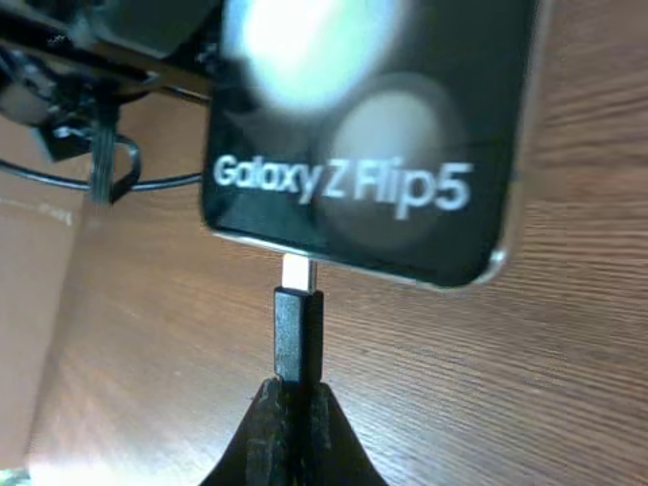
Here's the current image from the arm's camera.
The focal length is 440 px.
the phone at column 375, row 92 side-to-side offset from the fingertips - right 0.012 meters
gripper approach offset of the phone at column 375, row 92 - 0.007 meters
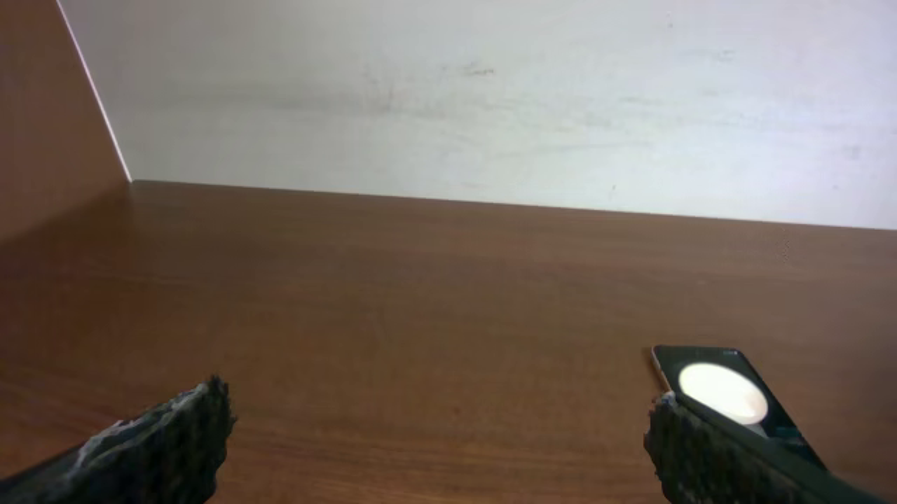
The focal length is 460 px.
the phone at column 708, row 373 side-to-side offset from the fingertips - right 0.195 meters
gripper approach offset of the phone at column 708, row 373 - 0.195 meters
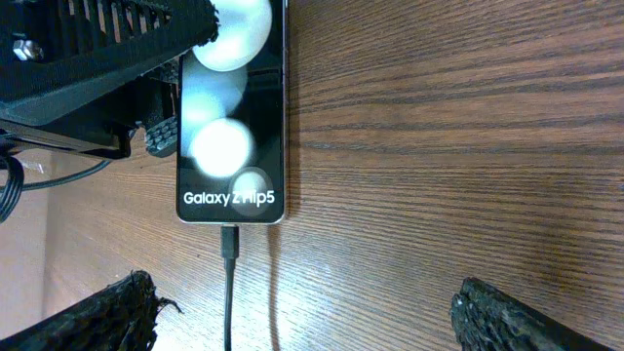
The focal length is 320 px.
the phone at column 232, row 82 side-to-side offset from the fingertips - left 0.044 meters
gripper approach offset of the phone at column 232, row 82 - 0.112 meters
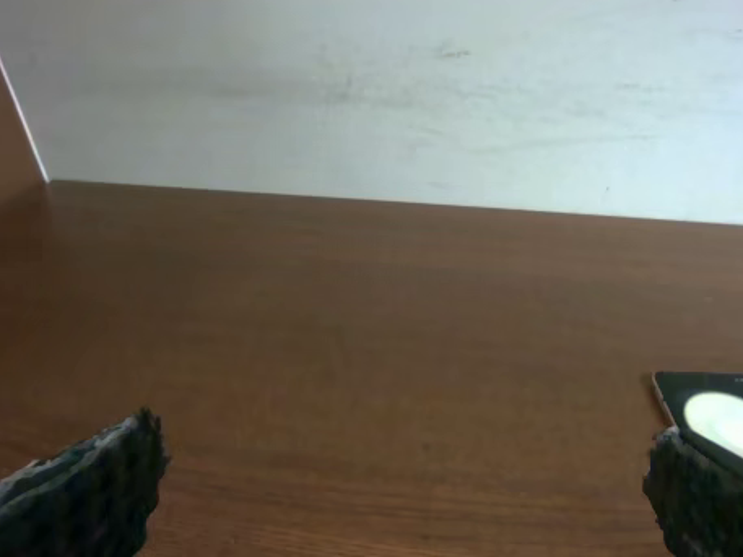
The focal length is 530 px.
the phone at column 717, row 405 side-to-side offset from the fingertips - right 0.194 meters
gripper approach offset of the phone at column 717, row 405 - 0.193 meters
